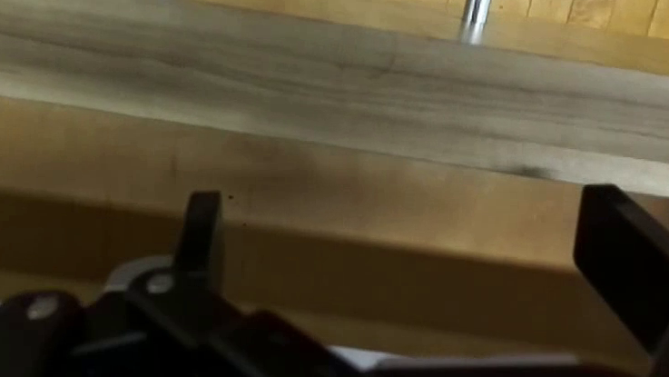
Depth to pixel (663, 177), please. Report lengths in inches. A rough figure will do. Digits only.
6
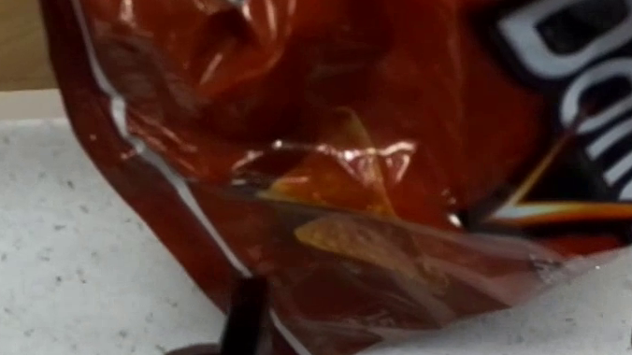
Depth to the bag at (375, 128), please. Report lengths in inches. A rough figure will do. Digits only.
5
